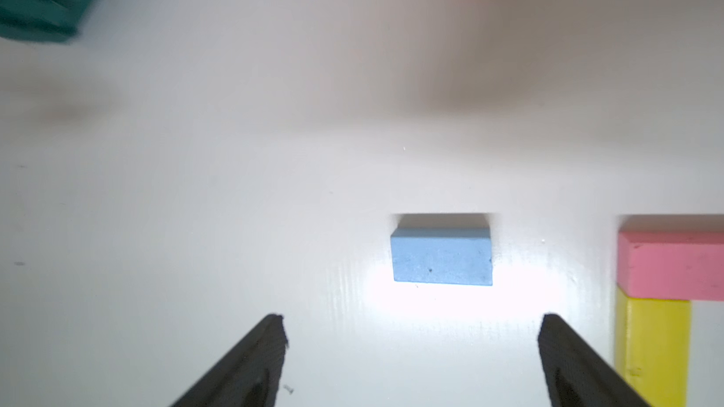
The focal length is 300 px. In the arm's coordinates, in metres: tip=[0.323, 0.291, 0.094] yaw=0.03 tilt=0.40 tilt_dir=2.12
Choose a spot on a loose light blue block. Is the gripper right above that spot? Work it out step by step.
Loose light blue block: at (440, 255)
Where the gripper would land: (436, 244)
Error right in the image ≈ 0.003 m
Error up in the image ≈ -0.006 m
Image right, in the arm's axes = (cos(yaw), sin(yaw)) = (cos(0.03), sin(0.03)) = (1.000, 0.030)
Image up, in the arm's axes = (-sin(yaw), cos(yaw)) = (-0.030, 1.000)
Move = error right × image right + error up × image up = 0.003 × (1.000, 0.030) + (-0.006) × (-0.030, 1.000) = (0.003, -0.006) m
Goal = tip + move = (0.323, 0.291) + (0.003, -0.006) = (0.326, 0.285) m
Distance to move = √(0.003² + (-0.006)²) = 0.007 m
Lined up (within 0.02 m)? 0.007 < 0.02, so yes
